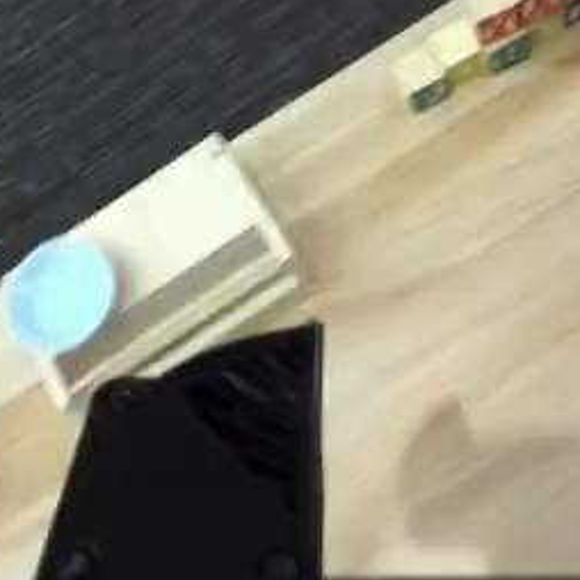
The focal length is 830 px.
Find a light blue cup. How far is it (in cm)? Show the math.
Pixel: (60, 286)
Edge pixels: (15, 339), (102, 252)
Size in the image = √((102 - 15)² + (339 - 252)²) = 123 px
Physical size ≈ 8.0 cm
Distance from the camera = focal length × physical size / size in the image = 830 × 8.0 / 123 = 54.0 cm
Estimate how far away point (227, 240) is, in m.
0.544
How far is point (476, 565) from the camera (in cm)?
49.4
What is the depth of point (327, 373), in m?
0.553
